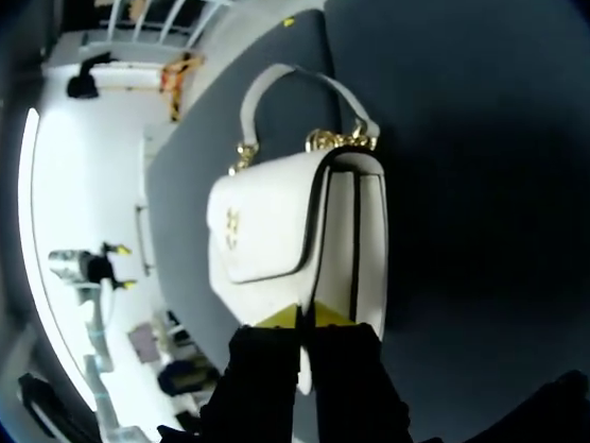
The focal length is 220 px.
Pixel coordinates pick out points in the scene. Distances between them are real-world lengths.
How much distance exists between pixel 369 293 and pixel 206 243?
0.35 meters

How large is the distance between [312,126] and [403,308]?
0.568ft

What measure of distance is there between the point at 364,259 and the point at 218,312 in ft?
1.28

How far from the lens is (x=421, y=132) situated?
126 millimetres

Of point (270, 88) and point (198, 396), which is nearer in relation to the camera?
point (270, 88)

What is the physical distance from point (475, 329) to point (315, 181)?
151 mm

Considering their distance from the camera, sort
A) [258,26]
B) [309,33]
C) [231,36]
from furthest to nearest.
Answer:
[231,36] > [258,26] > [309,33]

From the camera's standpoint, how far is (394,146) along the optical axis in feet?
0.47

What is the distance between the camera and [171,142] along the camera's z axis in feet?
1.85

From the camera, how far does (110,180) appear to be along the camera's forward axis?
198.5 cm

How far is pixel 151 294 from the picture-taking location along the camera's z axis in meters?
2.38

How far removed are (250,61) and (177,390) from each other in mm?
2789

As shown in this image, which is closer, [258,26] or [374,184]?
[374,184]

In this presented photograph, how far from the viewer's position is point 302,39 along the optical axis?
0.18m

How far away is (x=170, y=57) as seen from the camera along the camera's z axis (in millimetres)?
2320

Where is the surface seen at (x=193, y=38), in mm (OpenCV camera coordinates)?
(-1503, -2631, 2215)

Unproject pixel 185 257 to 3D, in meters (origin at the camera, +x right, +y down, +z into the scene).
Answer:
(-0.291, 0.096, 0.543)

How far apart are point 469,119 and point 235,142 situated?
0.28 meters

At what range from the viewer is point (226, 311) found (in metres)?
0.38

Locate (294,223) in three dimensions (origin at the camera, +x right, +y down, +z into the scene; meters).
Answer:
(0.000, 0.001, 0.114)

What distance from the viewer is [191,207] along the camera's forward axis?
453 millimetres

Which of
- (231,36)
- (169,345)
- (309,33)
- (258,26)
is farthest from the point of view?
(169,345)

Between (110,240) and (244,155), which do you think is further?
(110,240)
